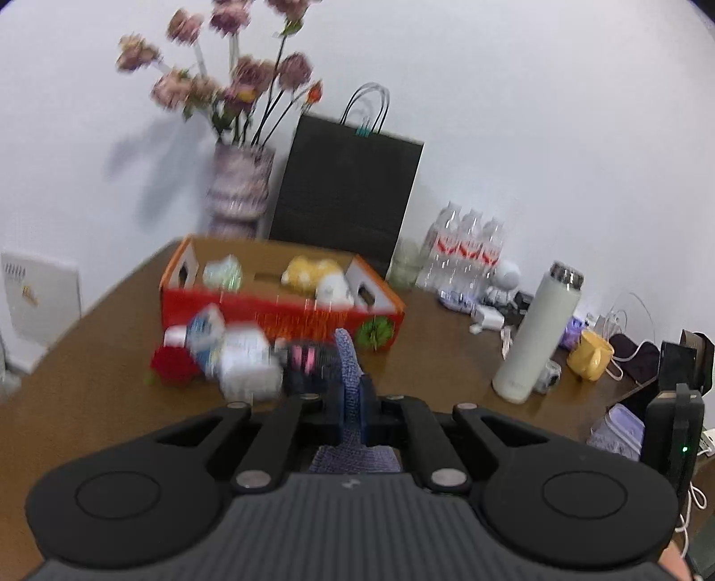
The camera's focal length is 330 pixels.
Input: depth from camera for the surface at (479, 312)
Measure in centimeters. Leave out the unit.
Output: 68
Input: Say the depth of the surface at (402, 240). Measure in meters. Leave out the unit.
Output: 0.76
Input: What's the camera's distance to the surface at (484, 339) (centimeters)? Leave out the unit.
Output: 61
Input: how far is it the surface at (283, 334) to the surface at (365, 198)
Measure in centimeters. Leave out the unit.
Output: 33
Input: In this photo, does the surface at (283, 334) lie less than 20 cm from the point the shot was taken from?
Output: no
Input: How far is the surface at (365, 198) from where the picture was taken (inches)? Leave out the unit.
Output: 24
